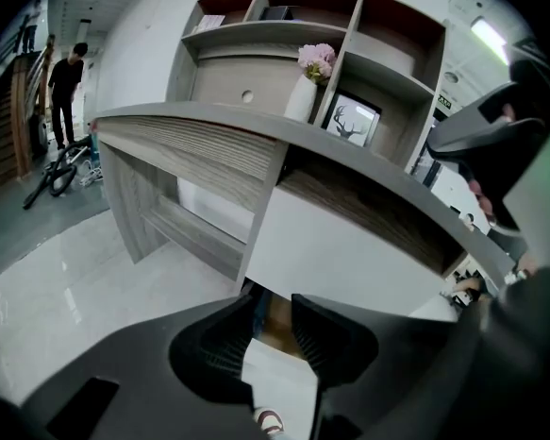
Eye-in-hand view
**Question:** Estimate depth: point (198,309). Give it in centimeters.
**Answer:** Around 6.4cm

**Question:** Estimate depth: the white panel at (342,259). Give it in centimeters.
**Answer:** Around 11.5cm

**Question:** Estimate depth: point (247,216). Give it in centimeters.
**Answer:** Around 66.3cm

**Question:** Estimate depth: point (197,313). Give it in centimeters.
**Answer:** Around 5.9cm

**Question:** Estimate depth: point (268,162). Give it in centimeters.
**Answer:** Around 11.9cm

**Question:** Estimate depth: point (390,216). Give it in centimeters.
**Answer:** Around 11.6cm

